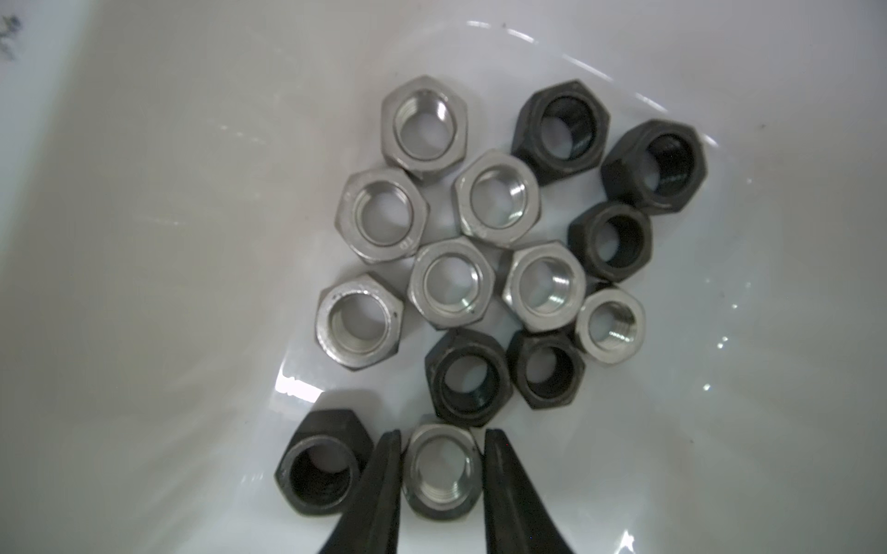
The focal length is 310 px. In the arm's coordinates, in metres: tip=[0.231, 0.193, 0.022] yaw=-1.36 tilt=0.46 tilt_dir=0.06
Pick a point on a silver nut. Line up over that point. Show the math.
Silver nut: at (442, 474)
Where the gripper would land: (439, 440)
Gap right in the picture ≈ 0.001 m
Gap up in the picture ≈ -0.010 m
Picture right, in the arm's axes = (cos(yaw), sin(yaw)) = (cos(-1.36), sin(-1.36)) = (0.209, -0.978)
Picture up, in the arm's axes = (-sin(yaw), cos(yaw)) = (0.978, 0.209)
Move = gap right * picture right + gap up * picture up = 0.001 * (0.209, -0.978) + (-0.010) * (0.978, 0.209) = (-0.010, -0.003) m
New position = tip + move = (0.231, 0.193) + (-0.010, -0.003) = (0.221, 0.190) m
Distance to move = sqrt((-0.010)^2 + (-0.003)^2) = 0.010 m
Already lined up (within 0.02 m)? 0.010 < 0.02, so yes
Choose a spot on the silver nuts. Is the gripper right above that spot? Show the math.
Silver nuts: at (382, 213)
Where the gripper would land: (439, 440)
Gap right in the picture ≈ -0.019 m
Gap up in the picture ≈ 0.069 m
Picture right, in the arm's axes = (cos(yaw), sin(yaw)) = (cos(-1.36), sin(-1.36)) = (0.209, -0.978)
Picture up, in the arm's axes = (-sin(yaw), cos(yaw)) = (0.978, 0.209)
Move = gap right * picture right + gap up * picture up = -0.019 * (0.209, -0.978) + 0.069 * (0.978, 0.209) = (0.064, 0.033) m
New position = tip + move = (0.231, 0.193) + (0.064, 0.033) = (0.295, 0.226) m
Distance to move = sqrt(0.064^2 + 0.033^2) = 0.072 m
Lined up (within 0.02 m)? 0.072 >= 0.02, so no
